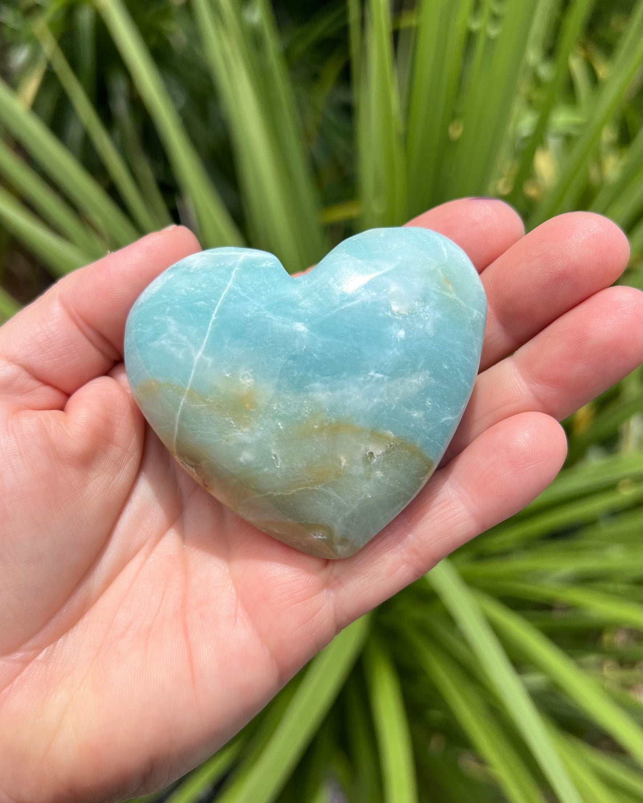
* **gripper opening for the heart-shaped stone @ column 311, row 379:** 7.5 cm
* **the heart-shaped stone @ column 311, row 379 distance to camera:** 17.3 cm
